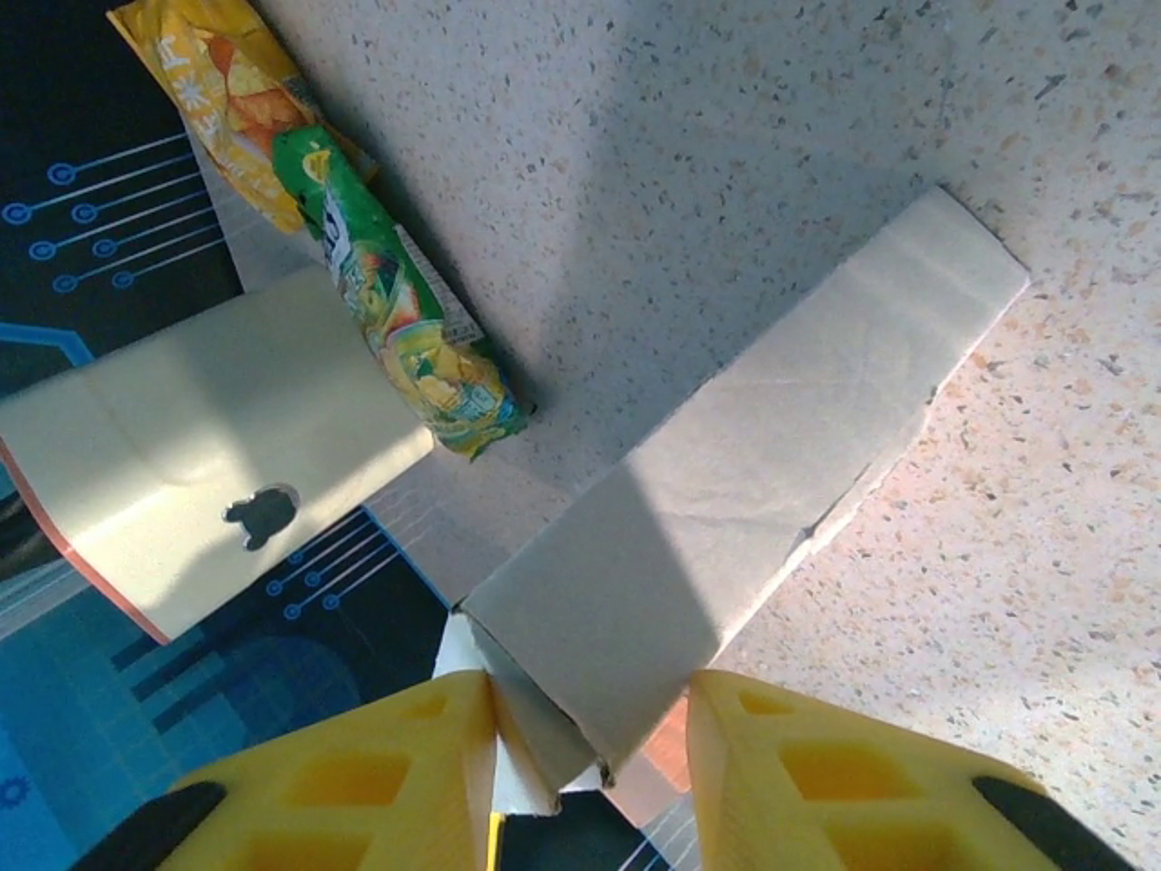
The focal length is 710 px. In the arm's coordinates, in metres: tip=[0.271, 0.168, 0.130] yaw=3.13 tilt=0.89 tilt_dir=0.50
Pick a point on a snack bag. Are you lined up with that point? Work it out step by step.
Snack bag: at (211, 53)
Where the gripper would land if lowered vertically: (593, 706)
Gap right in the picture ≈ -0.333 m
Gap up in the picture ≈ -0.024 m (as if seen from straight overhead; perspective puts the point's pixel above the landing spot)
Picture right, in the arm's axes = (cos(yaw), sin(yaw)) = (cos(3.13), sin(3.13)) = (-1.000, 0.012)
Picture up, in the arm's axes = (-sin(yaw), cos(yaw)) = (-0.012, -1.000)
Move = gap right · picture right + gap up · picture up = -0.333 · (-1.000, 0.012) + (-0.024) · (-0.012, -1.000) = (0.333, 0.020) m
New position = tip + move = (0.271, 0.168) + (0.333, 0.020) = (0.604, 0.188) m
Distance to move = √(0.333² + 0.020²) = 0.334 m
Lined up (within 0.02 m)? 0.334 ≥ 0.02, so no
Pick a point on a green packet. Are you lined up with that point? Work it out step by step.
Green packet: at (432, 349)
Where the gripper would land if lowered vertically: (593, 706)
Gap right in the picture ≈ -0.193 m
Gap up in the picture ≈ -0.110 m (as if seen from straight overhead; perspective puts the point's pixel above the landing spot)
Picture right, in the arm's axes = (cos(yaw), sin(yaw)) = (cos(3.13), sin(3.13)) = (-1.000, 0.012)
Picture up, in the arm's axes = (-sin(yaw), cos(yaw)) = (-0.012, -1.000)
Move = gap right · picture right + gap up · picture up = -0.193 · (-1.000, 0.012) + (-0.110) · (-0.012, -1.000) = (0.194, 0.108) m
New position = tip + move = (0.271, 0.168) + (0.194, 0.108) = (0.465, 0.276) m
Distance to move = √(0.194² + 0.108²) = 0.222 m
Lined up (within 0.02 m)? 0.222 ≥ 0.02, so no
